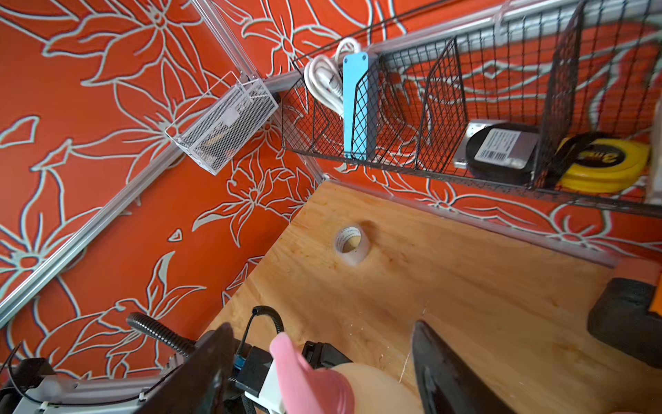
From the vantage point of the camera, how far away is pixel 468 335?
0.417 m

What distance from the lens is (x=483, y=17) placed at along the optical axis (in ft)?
0.848

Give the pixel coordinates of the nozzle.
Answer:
[304, 373]

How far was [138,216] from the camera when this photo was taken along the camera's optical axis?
0.631 metres

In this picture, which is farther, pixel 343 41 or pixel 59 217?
pixel 59 217

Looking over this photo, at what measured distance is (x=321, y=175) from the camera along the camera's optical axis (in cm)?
95.3

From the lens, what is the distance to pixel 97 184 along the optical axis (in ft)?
1.854

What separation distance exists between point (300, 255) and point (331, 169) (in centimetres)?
32.2

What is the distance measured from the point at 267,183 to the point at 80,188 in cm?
48.0

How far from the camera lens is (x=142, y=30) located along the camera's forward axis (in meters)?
0.558

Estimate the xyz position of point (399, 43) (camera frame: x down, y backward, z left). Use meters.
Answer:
(-0.216, -0.338, -0.111)

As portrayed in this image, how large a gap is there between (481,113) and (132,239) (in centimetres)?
84.9

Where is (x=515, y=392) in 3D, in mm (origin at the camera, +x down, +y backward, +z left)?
(268, -348, -289)

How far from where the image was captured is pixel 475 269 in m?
0.473

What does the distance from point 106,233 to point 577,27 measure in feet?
2.975

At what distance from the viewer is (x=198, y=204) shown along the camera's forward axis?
720 mm

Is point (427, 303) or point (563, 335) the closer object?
point (563, 335)

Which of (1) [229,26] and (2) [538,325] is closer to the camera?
(2) [538,325]
